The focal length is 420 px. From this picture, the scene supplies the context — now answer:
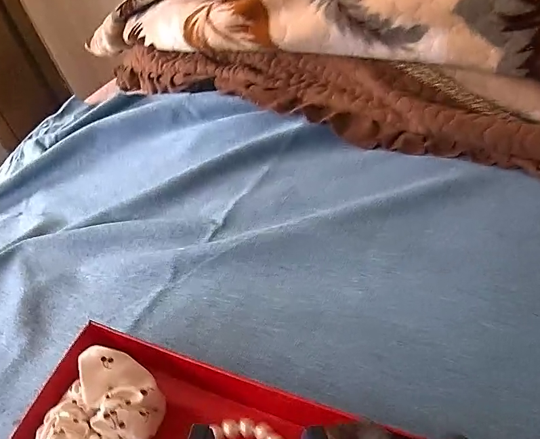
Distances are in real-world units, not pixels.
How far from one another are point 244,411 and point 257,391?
2.7cm

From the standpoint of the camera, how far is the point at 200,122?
44.9 centimetres

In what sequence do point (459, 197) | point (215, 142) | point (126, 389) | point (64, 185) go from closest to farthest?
point (126, 389) → point (459, 197) → point (215, 142) → point (64, 185)

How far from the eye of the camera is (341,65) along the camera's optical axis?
0.38 meters

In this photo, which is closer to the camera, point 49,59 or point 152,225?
point 152,225

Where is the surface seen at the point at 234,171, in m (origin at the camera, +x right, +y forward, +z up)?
(-0.033, 0.384, 0.046)

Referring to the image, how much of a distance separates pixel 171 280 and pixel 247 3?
26.8 centimetres

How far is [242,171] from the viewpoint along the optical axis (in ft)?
1.26

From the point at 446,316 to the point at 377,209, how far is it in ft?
0.34

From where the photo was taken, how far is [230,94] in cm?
45.2

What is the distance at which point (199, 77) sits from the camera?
0.52 metres

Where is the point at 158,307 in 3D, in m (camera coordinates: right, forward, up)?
(-0.079, 0.284, -0.061)

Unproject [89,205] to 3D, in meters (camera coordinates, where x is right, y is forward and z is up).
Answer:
(-0.188, 0.411, 0.022)

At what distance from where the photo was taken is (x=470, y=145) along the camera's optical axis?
13.15 inches

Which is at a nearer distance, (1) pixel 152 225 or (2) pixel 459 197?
(2) pixel 459 197

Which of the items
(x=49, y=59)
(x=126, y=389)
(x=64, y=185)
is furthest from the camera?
(x=49, y=59)

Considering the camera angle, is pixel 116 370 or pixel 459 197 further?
pixel 459 197

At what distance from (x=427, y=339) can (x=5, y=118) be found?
105.5 centimetres

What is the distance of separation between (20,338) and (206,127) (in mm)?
276

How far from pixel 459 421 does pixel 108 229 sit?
0.32 meters

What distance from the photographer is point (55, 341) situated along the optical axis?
0.28 metres

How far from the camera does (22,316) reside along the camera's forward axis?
30.5cm

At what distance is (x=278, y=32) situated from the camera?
1.173 feet
